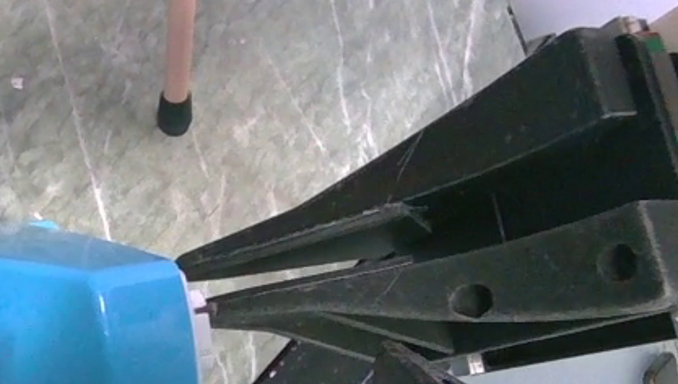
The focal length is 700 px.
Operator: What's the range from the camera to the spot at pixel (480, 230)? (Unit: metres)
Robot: 0.190 m
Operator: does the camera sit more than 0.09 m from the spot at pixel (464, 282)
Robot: Yes
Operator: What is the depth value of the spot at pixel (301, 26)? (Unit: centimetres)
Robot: 50.4 cm
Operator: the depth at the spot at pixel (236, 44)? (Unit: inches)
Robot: 18.0 in
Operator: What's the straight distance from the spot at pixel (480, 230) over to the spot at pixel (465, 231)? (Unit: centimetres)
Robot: 0.4 cm
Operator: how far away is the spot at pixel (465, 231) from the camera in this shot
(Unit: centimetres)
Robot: 19.3 cm
